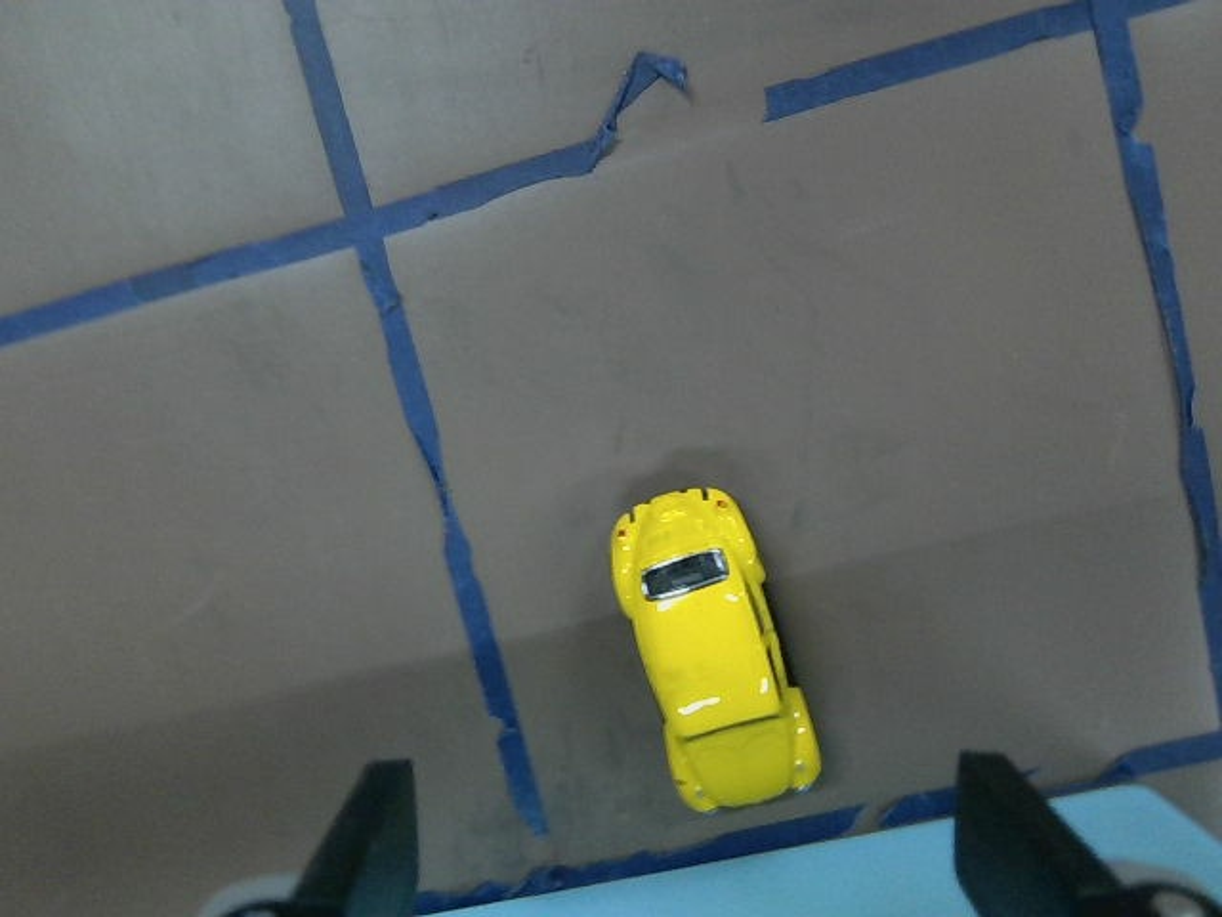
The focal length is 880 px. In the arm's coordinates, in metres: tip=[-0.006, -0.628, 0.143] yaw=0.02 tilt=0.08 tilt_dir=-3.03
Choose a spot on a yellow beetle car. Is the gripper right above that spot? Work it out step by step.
Yellow beetle car: pixel (684, 562)
Where the gripper would land: (684, 616)
Offset right in the picture ≈ 0.000 m
Offset up in the picture ≈ 0.015 m
Picture right, in the arm's axes = (cos(yaw), sin(yaw)) = (cos(0.02), sin(0.02)) = (1.000, 0.020)
Picture up, in the arm's axes = (-sin(yaw), cos(yaw)) = (-0.020, 1.000)
Move = offset right × picture right + offset up × picture up = 0.000 × (1.000, 0.020) + 0.015 × (-0.020, 1.000) = (0.000, 0.015) m
Target = tip + move = (-0.006, -0.628) + (0.000, 0.015) = (-0.006, -0.613) m
Length of the move = √(0.000² + 0.015²) = 0.015 m
Lined up (within 0.02 m)? 0.015 < 0.02, so yes
